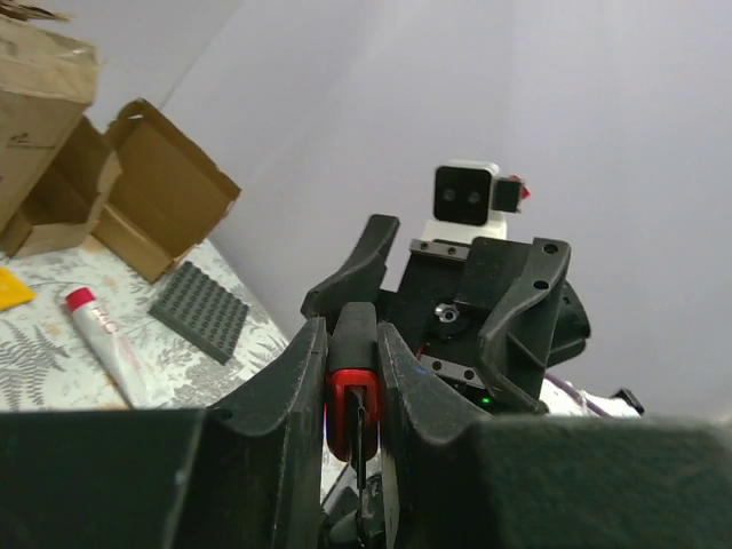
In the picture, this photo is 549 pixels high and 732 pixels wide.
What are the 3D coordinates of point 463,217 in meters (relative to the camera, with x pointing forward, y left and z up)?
(0.319, -0.076, 0.043)

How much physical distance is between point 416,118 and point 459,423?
732 mm

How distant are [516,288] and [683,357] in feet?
2.010

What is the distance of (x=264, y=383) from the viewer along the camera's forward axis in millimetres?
92

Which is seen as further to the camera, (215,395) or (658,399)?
(658,399)

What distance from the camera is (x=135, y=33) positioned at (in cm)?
70.6

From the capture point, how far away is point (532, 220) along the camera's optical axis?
708 millimetres

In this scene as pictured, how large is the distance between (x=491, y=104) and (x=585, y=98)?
5.32 inches

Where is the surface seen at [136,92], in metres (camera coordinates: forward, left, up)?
(0.808, 0.401, 0.339)

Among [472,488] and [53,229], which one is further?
[53,229]

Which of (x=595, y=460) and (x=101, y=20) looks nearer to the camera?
(x=595, y=460)

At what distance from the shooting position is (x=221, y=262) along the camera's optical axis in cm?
81.2

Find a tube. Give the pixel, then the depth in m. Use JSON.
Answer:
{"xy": [101, 332], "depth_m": 0.492}

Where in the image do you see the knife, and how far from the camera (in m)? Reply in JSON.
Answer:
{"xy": [352, 383], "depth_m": 0.121}

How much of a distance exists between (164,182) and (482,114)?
50.0 centimetres

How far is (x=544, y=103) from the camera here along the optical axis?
680mm

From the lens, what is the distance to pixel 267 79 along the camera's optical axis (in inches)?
31.75

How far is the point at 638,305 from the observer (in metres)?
0.682

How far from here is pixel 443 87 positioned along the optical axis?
72.0 cm
